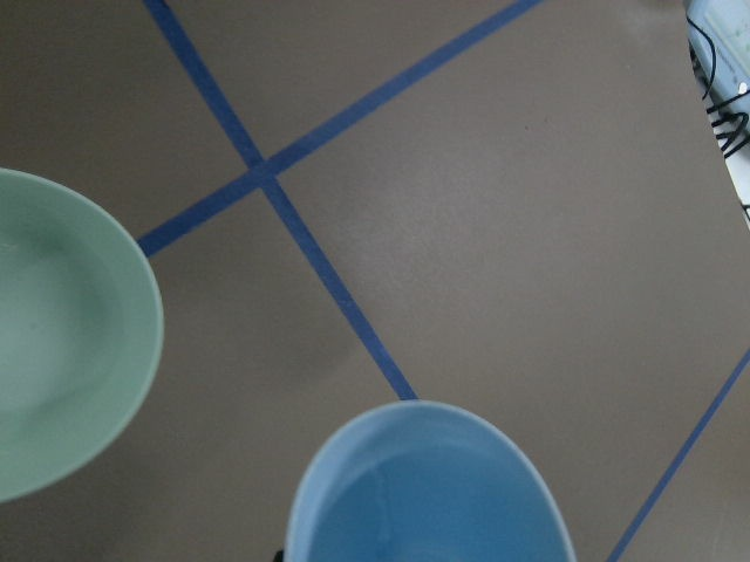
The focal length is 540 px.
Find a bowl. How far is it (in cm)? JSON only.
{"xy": [82, 319], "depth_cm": 24.0}
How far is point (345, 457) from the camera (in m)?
0.168
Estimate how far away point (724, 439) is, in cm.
51.0
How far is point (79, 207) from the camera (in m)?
0.206
